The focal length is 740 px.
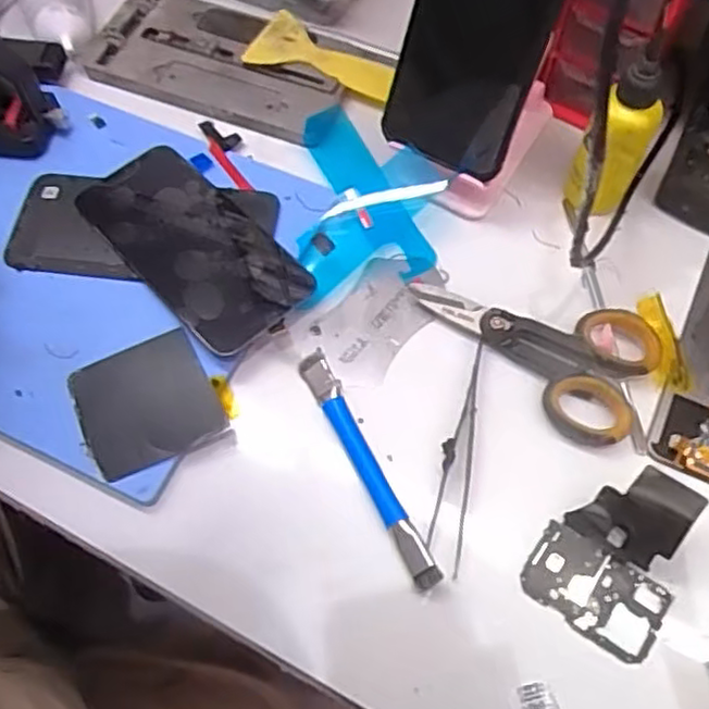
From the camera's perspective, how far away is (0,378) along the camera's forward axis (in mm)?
409

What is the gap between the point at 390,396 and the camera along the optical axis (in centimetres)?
40.8

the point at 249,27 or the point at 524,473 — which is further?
the point at 249,27

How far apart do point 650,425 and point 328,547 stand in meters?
0.184

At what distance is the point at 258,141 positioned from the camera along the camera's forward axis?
491 mm

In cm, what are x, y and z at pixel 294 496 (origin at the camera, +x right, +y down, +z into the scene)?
(-3.1, 7.4, 38.5)

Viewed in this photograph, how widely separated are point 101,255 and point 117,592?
2.524 ft

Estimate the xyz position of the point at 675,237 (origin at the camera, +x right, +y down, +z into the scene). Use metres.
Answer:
(0.200, -0.073, 0.459)

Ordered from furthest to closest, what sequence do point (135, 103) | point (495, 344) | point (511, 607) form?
point (135, 103) > point (495, 344) > point (511, 607)

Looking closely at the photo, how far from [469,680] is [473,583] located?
44 mm

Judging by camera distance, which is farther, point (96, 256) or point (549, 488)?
point (96, 256)

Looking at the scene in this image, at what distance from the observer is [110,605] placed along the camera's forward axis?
1.064 m

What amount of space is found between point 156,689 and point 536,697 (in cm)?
30.5

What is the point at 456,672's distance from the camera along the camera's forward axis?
0.346m

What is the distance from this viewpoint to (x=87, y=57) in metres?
0.514

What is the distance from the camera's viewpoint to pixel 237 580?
0.367 m

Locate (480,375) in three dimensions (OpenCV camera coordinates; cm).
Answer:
(6.9, 1.2, 40.8)

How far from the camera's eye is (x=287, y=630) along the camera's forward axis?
1.169 feet

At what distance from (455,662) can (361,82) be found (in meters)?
0.366

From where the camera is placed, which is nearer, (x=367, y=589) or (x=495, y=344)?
(x=367, y=589)

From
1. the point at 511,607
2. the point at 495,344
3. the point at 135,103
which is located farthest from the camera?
the point at 135,103

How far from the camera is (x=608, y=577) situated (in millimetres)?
363

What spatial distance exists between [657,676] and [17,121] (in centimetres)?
47.8
